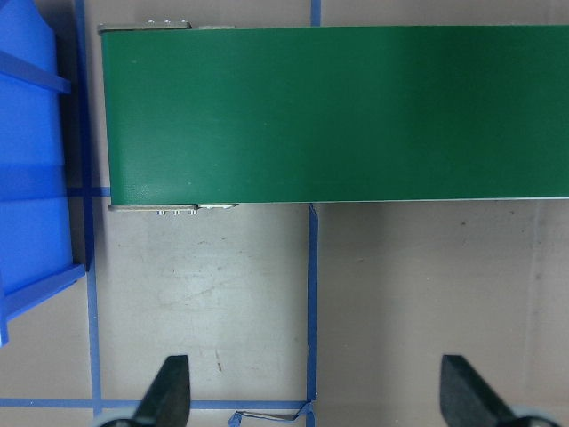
Robot, how far forward along the gripper's axis is the blue bin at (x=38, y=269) from your fingertips? Don't use digits. -> Twenty-one centimetres
How far is the blue bin displaced sideways from the gripper fingers? Don't use digits. -> Left twenty-four centimetres
